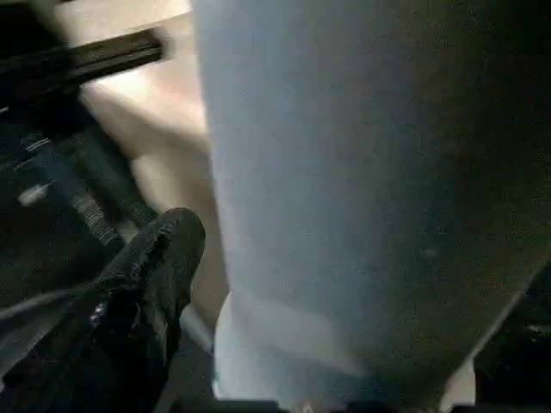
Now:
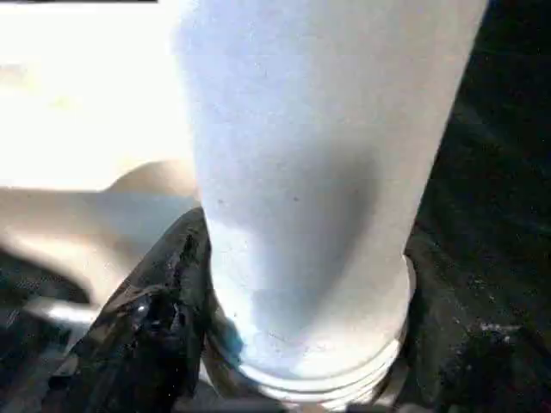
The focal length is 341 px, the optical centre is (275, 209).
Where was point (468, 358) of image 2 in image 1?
out of view
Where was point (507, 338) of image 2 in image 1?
out of view
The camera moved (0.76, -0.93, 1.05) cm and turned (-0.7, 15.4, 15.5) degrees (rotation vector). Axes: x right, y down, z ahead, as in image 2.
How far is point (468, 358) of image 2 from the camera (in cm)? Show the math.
In image 1: out of view, so can't triangulate
Estimated depth ~ 6.2 cm
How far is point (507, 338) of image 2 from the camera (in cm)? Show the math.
In image 1: out of view, so can't triangulate
Estimated depth ~ 5.8 cm
